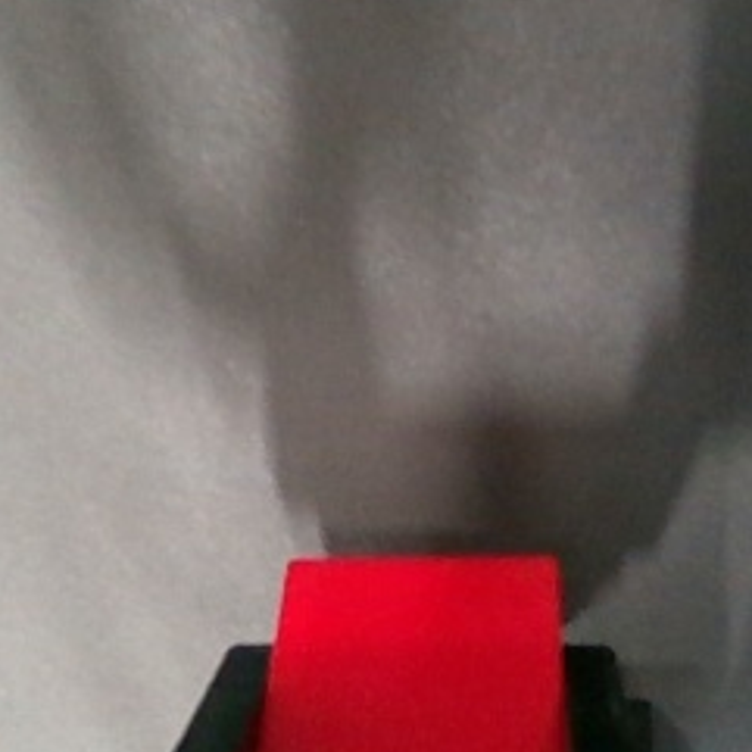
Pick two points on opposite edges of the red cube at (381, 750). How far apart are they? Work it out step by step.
True size ≈ 3.4 cm
Opposite edges: (260, 750), (566, 750)
Size in the image = 566 − 260 = 306 px
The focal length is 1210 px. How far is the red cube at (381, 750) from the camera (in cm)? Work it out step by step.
Distance from the camera = focal length × true size / size in the image = 1210 × 3.4 / 306 = 13.4 cm
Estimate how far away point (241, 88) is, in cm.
12.4
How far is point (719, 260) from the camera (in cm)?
13.8
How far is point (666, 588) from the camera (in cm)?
17.3
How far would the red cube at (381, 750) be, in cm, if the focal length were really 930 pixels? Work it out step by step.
Distance from the camera = focal length × true size / size in the image = 930 × 3.4 / 306 = 10.3 cm
